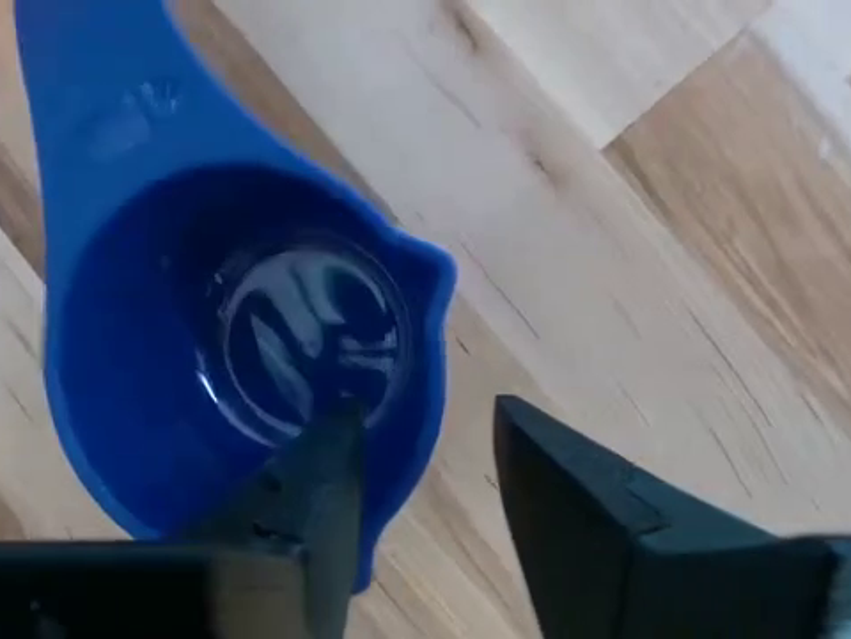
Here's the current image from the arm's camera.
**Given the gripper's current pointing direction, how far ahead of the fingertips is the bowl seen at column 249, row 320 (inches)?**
Looks like 1.5 in.

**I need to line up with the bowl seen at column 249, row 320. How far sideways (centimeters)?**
4.4 cm to the left, roughly.

